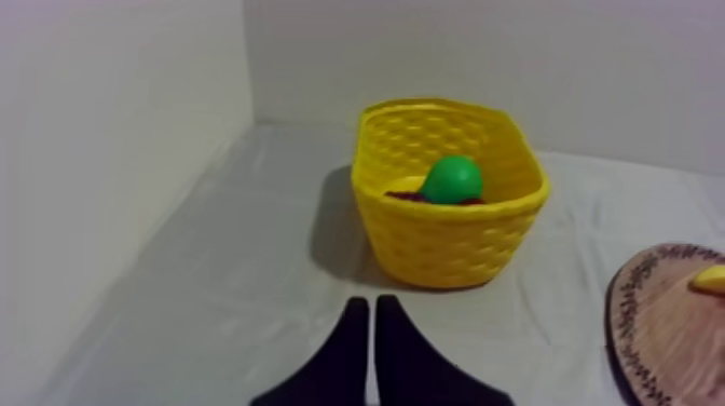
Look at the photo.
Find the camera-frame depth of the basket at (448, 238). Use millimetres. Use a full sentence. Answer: From the viewpoint of this photo, the basket at (448, 238) is 356 millimetres away.
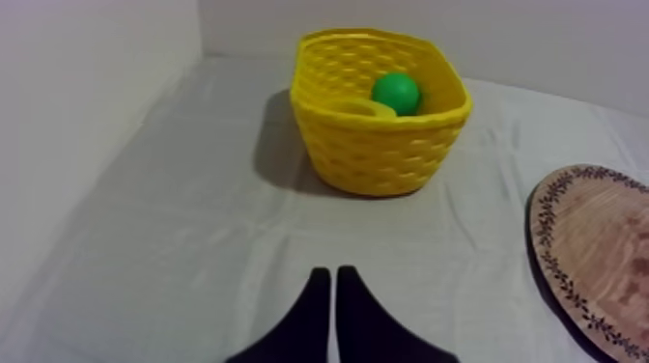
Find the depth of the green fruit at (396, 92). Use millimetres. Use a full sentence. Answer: From the viewpoint of this photo, the green fruit at (396, 92) is 492 millimetres away.
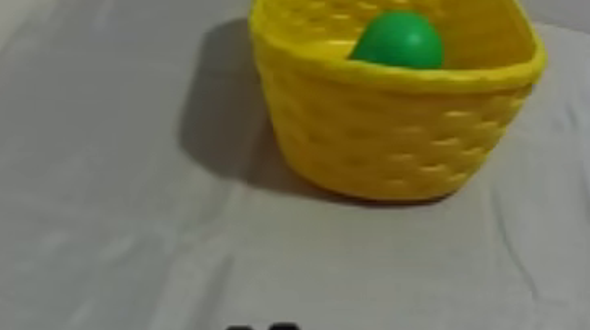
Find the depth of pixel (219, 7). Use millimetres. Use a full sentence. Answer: From the viewpoint of this photo, pixel (219, 7) is 633 millimetres away.
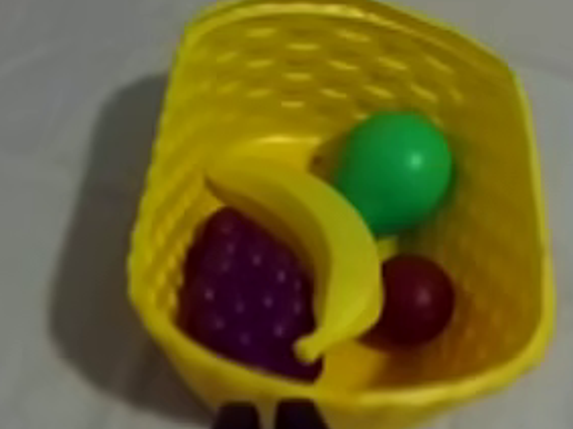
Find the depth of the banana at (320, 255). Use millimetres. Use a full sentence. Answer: From the viewpoint of this photo, the banana at (320, 255) is 425 millimetres away.
